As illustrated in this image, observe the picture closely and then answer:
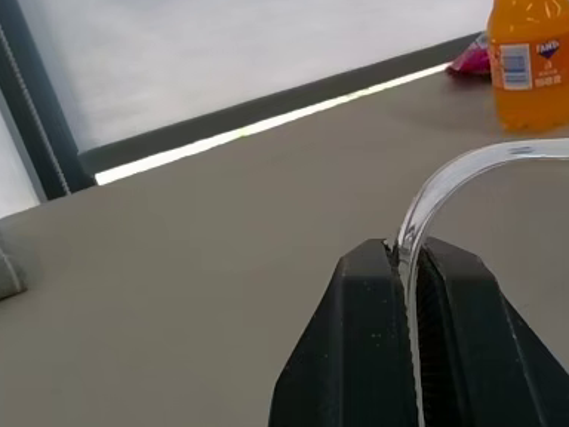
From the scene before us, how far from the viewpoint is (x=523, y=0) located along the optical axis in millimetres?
377

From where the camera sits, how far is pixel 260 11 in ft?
2.328

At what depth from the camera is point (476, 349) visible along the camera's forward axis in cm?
6.5

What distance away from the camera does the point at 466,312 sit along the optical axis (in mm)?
70

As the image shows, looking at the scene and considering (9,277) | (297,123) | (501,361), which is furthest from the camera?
(297,123)

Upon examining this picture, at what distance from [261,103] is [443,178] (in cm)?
64.3

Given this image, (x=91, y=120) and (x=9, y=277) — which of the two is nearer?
(x=9, y=277)

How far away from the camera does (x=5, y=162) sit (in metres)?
0.667

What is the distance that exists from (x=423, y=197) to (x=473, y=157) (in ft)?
0.049

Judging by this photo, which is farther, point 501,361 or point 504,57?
point 504,57

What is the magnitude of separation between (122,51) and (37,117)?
0.117 metres

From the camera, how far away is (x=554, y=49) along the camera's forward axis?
1.231 feet

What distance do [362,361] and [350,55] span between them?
73.2cm

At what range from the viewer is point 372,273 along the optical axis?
7.9 centimetres

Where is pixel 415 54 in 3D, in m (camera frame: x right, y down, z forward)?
(0.178, -0.215, 0.779)

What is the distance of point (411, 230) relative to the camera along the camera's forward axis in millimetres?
94

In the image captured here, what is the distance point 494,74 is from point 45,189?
49.9cm

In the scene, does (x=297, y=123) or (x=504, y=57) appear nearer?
(x=504, y=57)

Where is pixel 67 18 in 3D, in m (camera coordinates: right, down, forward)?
(-0.232, -0.210, 0.651)

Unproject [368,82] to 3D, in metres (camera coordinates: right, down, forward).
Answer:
(0.110, -0.171, 0.762)

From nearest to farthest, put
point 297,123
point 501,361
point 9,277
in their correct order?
point 501,361, point 9,277, point 297,123

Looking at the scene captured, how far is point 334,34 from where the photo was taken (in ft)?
2.444

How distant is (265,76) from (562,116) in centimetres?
41.2
